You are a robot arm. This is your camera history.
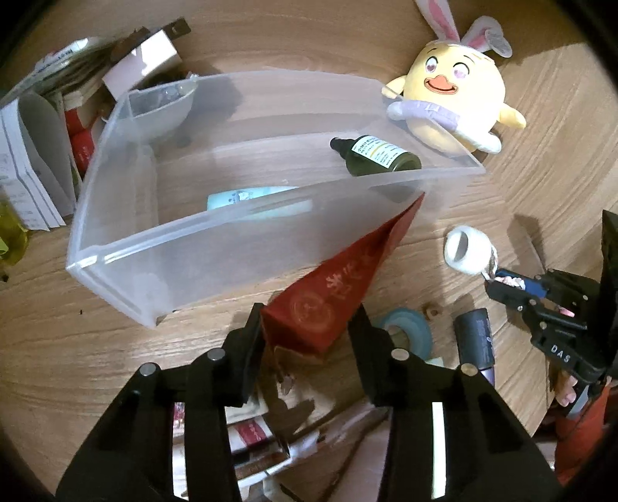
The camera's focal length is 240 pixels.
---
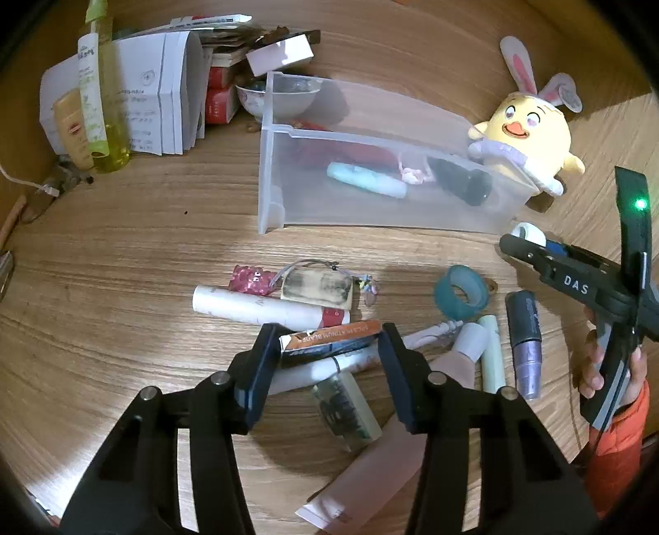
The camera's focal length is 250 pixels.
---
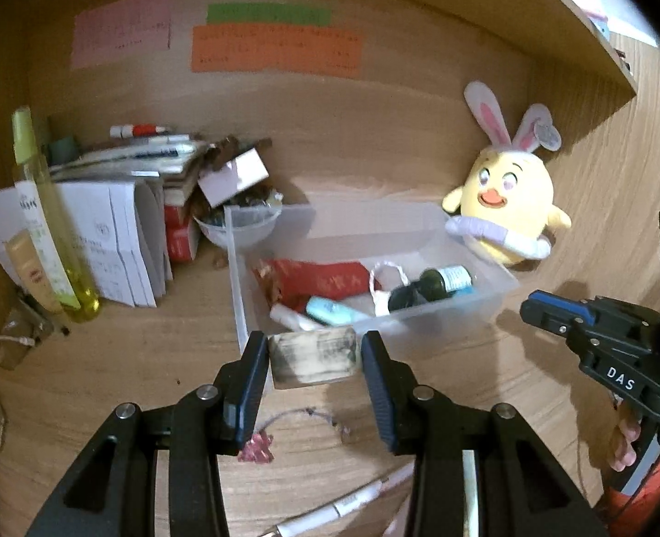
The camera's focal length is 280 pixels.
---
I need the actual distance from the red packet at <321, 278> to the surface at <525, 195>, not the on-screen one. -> Around 29.7 cm.
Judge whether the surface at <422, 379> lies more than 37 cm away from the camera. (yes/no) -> No.
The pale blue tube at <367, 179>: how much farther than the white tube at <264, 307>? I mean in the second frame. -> Around 2.9 cm.
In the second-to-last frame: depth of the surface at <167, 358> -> Around 10.8 cm.
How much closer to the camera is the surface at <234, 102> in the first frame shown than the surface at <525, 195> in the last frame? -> 13.3 cm.
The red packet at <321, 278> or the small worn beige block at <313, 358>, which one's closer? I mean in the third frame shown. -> The small worn beige block.
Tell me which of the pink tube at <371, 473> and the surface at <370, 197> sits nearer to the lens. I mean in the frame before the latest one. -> The pink tube at <371, 473>.
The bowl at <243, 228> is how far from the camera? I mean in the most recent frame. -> Around 28.0 cm.
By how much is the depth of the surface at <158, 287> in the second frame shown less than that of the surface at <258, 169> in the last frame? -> 15.4 cm.
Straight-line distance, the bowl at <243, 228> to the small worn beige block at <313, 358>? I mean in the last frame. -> Around 19.7 cm.
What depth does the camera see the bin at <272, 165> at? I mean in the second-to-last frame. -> Around 12.9 cm.
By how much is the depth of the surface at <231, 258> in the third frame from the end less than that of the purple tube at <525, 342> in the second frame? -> 3.6 cm.
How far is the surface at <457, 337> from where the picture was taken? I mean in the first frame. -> Around 13.8 cm.
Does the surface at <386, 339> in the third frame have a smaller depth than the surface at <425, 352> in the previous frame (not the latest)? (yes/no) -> No.
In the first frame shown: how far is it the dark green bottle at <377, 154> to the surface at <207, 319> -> Around 16.7 cm.
